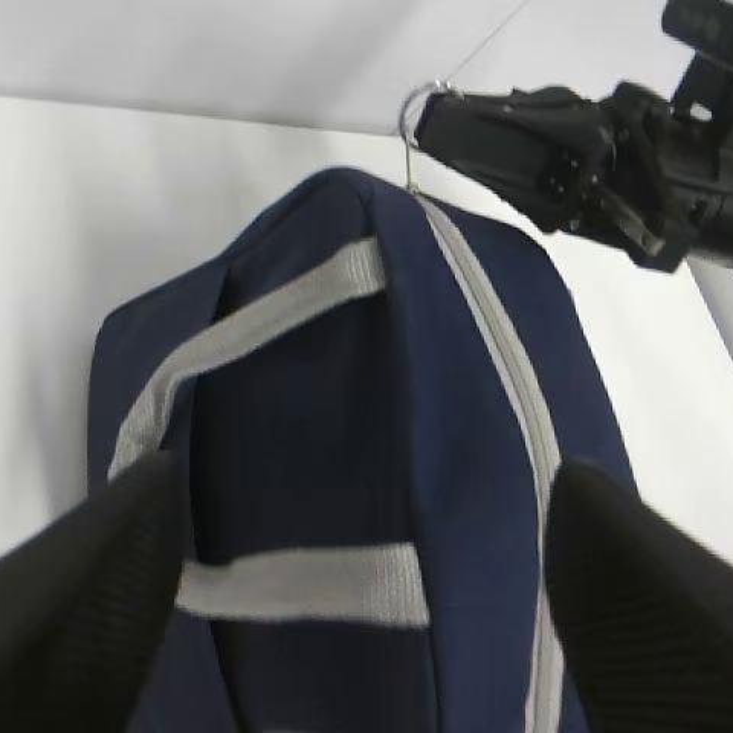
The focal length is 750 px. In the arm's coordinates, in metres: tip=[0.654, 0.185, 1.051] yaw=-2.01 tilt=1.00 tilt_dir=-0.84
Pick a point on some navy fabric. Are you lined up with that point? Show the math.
Navy fabric: pixel (365, 428)
Spot straight below the gripper: (30, 684)
Gap right in the picture ≈ 0.047 m
Gap up in the picture ≈ 0.058 m
Picture right, in the arm's axes = (cos(yaw), sin(yaw)) = (cos(-2.01), sin(-2.01)) = (-0.425, -0.905)
Picture up, in the arm's axes = (-sin(yaw), cos(yaw)) = (0.905, -0.425)
Move = gap right × picture right + gap up × picture up = 0.047 × (-0.425, -0.905) + 0.058 × (0.905, -0.425) = (0.033, -0.067) m
Target = tip + move = (0.654, 0.185) + (0.033, -0.067) = (0.687, 0.118) m
Distance to move = √(0.033² + (-0.067)²) = 0.075 m
Lined up (within 0.02 m)? 0.075 ≥ 0.02, so no
